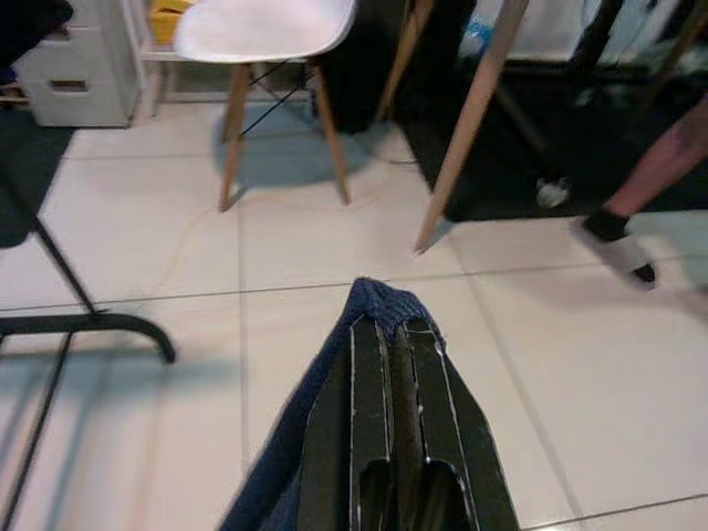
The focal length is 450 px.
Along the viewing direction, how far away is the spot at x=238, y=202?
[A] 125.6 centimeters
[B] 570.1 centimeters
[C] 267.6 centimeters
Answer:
[A] 125.6 centimeters
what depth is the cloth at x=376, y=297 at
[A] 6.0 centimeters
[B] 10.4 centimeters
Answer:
[B] 10.4 centimeters
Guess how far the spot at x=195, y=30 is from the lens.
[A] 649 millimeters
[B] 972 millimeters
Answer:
[B] 972 millimeters
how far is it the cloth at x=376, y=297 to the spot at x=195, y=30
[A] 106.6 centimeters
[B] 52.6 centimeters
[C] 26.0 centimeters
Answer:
[A] 106.6 centimeters
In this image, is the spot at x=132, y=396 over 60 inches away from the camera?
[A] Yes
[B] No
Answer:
[B] No
